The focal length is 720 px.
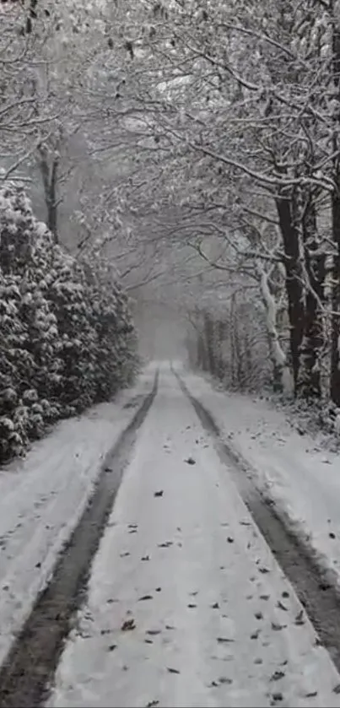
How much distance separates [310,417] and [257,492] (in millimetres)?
7556

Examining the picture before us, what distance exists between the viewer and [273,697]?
4559mm

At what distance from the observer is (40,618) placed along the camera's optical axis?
231 inches

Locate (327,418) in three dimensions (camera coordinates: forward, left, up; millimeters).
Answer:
(15539, -3409, -1404)

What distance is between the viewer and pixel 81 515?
9.16m

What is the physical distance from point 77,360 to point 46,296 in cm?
270

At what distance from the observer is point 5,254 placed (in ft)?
48.0

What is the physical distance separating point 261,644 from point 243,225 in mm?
19348

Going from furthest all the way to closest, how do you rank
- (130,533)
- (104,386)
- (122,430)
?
(104,386) > (122,430) > (130,533)

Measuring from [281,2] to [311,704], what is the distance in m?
12.1

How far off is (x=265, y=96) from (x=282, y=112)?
1.94 meters

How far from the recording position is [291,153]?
606 inches

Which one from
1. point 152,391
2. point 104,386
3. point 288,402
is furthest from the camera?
point 152,391

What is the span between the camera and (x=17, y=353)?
14.4 meters

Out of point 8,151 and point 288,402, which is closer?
point 8,151

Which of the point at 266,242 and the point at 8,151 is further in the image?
the point at 266,242

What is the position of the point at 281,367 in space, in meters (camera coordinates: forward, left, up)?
(25.66, -3.97, -0.48)

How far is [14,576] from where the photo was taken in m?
7.01

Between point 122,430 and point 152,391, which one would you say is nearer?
point 122,430

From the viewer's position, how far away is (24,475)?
12.4m

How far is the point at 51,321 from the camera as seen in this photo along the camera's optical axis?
56.5ft

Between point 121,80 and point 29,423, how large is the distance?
7069 mm

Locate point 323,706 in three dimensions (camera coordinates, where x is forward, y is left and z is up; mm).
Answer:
(4492, -959, -2203)
